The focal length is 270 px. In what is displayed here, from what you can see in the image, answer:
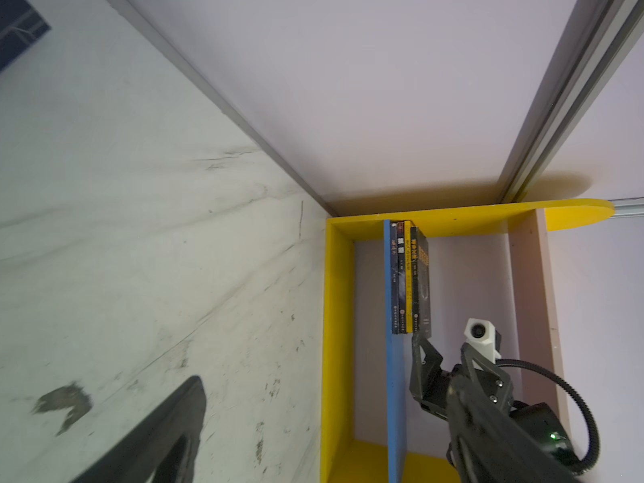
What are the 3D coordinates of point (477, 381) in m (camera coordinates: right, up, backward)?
(0.183, -0.154, -0.316)

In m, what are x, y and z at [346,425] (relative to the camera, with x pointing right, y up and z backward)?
(0.060, -0.415, -0.662)

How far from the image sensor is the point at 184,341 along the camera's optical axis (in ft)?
0.877

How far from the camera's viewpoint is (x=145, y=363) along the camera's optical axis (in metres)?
0.231

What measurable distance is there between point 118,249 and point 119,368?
0.084 metres

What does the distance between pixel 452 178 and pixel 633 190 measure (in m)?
0.370

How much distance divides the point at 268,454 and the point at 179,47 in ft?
1.591

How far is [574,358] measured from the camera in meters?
0.577

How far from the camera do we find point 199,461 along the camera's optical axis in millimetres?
278

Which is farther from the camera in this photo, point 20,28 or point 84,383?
point 84,383

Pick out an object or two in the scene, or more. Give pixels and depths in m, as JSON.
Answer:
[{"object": "shelf", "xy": [338, 313], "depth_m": 0.646}]

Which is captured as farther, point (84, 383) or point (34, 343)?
point (84, 383)

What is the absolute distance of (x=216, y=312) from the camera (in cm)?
30.6

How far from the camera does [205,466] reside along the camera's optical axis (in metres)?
0.283

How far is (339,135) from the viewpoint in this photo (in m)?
0.425

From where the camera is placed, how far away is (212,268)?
30.4cm

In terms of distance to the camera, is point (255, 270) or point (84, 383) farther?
point (255, 270)

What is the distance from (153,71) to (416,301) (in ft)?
1.660
